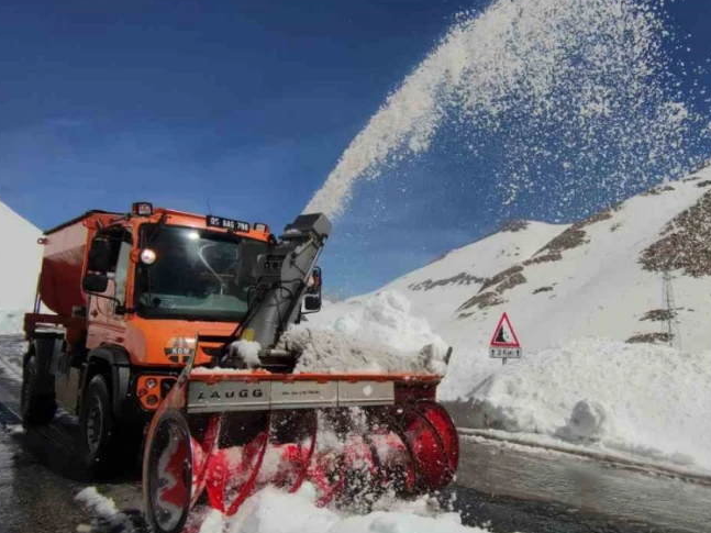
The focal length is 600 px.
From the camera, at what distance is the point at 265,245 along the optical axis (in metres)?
7.73

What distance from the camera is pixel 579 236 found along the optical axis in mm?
54373

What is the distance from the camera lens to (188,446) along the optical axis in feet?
14.9

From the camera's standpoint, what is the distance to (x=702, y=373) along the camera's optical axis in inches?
416

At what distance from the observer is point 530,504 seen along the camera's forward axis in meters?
5.71

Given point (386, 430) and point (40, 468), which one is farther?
point (40, 468)

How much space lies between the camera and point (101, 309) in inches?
300

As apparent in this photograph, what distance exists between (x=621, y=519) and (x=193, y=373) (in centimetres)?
405

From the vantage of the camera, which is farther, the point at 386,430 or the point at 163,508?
the point at 386,430

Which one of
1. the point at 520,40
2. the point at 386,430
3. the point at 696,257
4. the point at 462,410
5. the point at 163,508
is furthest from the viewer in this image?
the point at 696,257

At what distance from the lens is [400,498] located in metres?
5.66

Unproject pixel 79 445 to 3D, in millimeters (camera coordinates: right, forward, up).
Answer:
(-3733, 8743, -2480)

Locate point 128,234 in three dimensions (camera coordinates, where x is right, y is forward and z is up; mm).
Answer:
(-2423, 6950, 327)

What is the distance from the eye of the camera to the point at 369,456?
5700 millimetres

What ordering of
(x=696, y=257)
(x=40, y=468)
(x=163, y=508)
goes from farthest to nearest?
(x=696, y=257) > (x=40, y=468) > (x=163, y=508)

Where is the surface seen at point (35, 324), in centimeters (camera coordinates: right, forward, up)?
(-534, 1099, -102)

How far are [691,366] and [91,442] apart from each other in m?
10.2

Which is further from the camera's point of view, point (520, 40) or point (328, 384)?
point (520, 40)

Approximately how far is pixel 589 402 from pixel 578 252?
43074mm

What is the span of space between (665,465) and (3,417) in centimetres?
1098

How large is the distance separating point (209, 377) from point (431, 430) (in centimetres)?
252

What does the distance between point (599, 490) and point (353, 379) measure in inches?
129

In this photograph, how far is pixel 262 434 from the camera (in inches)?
201
